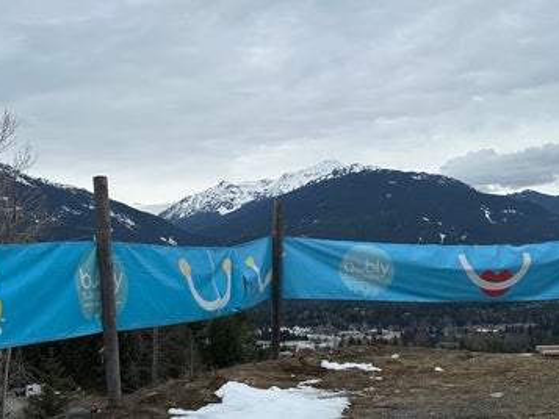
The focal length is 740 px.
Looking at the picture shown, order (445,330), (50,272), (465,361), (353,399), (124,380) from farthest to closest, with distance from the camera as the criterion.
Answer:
1. (445,330)
2. (124,380)
3. (465,361)
4. (353,399)
5. (50,272)

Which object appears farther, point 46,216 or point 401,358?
point 46,216

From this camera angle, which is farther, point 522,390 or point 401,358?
point 401,358

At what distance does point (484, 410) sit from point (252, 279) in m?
4.85

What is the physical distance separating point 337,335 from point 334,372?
25067 millimetres

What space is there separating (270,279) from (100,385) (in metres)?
25.7

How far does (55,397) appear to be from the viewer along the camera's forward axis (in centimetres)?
2432

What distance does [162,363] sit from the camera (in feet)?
103

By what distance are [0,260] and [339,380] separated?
202 inches

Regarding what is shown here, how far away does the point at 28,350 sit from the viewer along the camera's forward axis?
33.0 m

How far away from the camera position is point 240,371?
994cm

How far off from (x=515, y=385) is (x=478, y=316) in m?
40.9

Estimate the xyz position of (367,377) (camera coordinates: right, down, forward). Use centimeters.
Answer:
(116, 227, 1022)

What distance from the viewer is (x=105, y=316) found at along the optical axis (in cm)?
758

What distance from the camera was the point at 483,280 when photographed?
42.5 ft

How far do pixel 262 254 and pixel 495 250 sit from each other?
405 centimetres

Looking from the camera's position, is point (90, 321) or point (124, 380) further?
point (124, 380)

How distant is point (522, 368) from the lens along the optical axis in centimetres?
1070

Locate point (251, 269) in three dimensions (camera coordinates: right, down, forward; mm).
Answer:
(-457, 963, 11895)

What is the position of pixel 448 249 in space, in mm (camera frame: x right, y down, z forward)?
(2827, 676, 13007)

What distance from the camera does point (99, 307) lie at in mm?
7660

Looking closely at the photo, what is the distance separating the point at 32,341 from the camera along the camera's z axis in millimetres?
6481

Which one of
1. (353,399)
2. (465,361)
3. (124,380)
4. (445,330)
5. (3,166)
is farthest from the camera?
(445,330)
